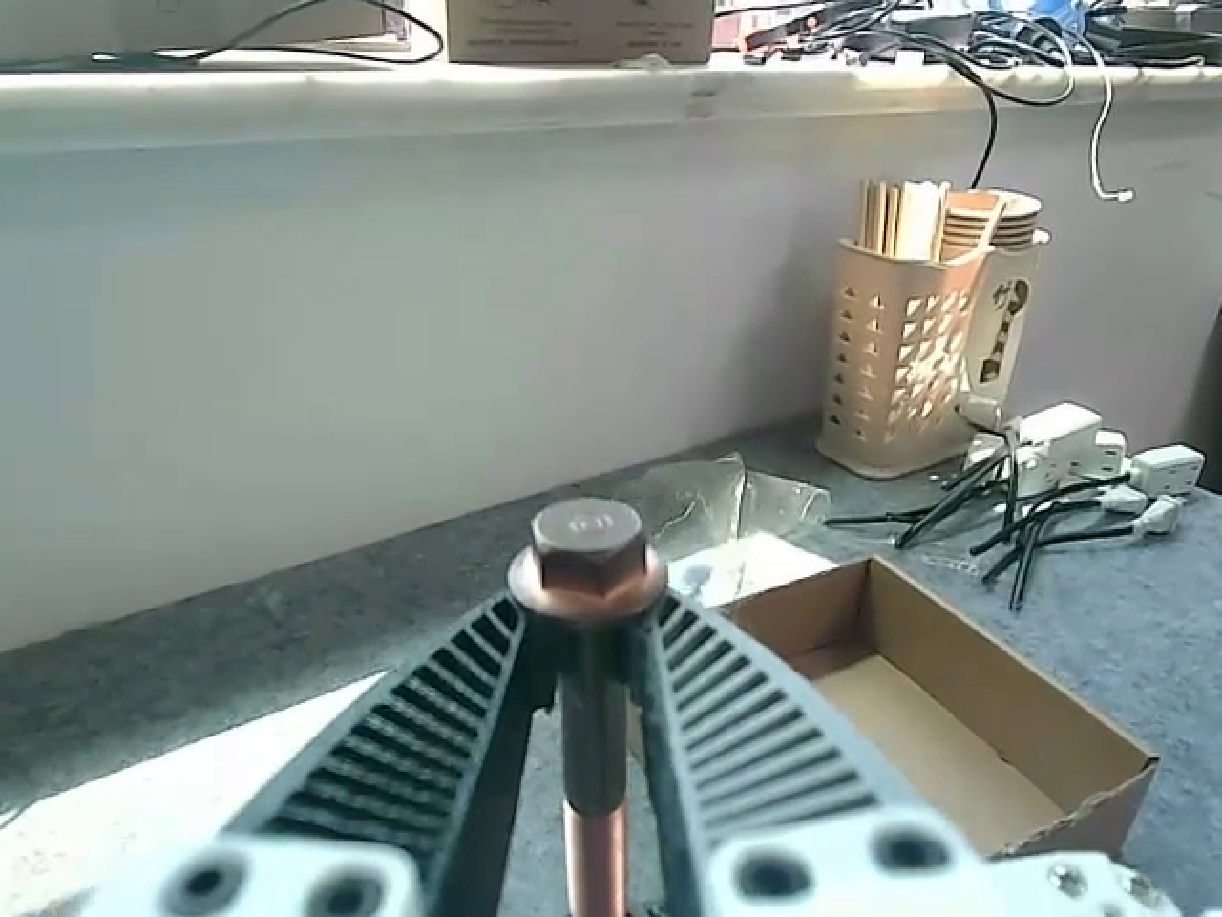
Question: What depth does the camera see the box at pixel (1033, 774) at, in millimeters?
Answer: It's roughly 362 mm from the lens.

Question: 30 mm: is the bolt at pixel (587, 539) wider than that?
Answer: no

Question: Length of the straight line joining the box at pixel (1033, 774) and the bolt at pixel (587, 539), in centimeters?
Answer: Somewhere around 33 cm.

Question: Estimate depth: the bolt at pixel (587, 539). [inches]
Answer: The bolt at pixel (587, 539) sits about 4 in away.

